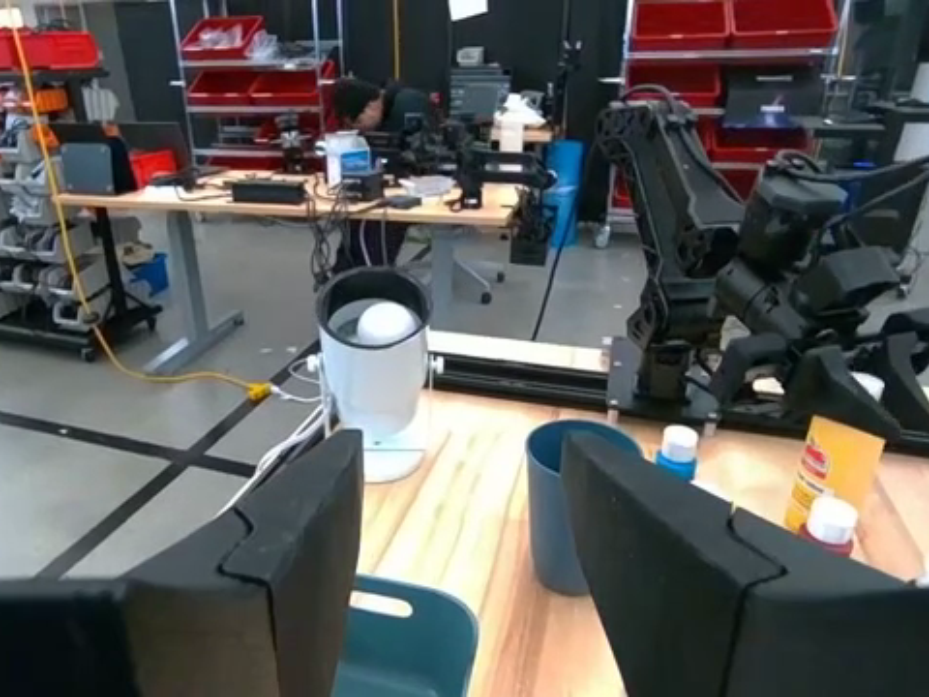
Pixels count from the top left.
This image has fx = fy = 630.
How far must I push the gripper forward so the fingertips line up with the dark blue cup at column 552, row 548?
~11.9 in
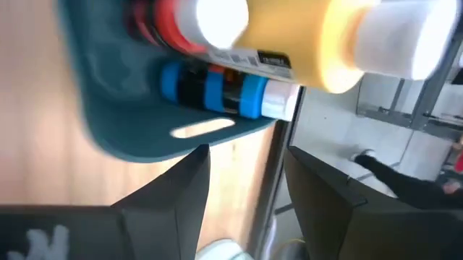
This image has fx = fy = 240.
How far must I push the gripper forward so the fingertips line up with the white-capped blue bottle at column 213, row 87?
~3.0 in
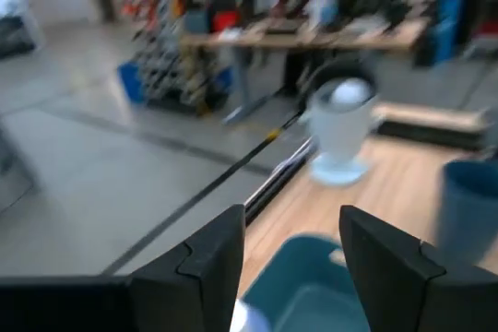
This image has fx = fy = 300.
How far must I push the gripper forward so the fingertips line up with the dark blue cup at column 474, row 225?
~7.5 in
